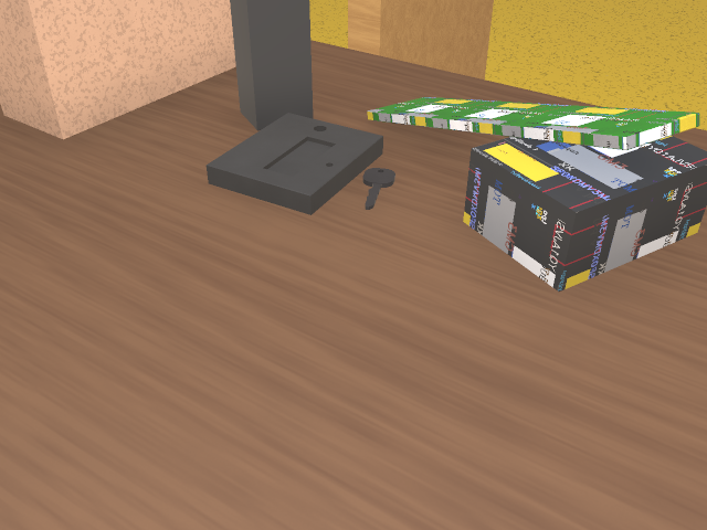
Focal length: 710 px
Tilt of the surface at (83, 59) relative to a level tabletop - 90 deg
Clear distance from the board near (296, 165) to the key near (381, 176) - 4 millimetres
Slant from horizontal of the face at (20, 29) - 90 deg
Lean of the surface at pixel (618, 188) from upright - 90 deg
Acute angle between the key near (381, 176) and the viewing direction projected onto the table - 12 deg
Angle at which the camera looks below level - 36 deg
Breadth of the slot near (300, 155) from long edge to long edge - 23 millimetres
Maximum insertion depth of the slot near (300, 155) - 3 millimetres
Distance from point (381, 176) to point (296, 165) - 56 millimetres
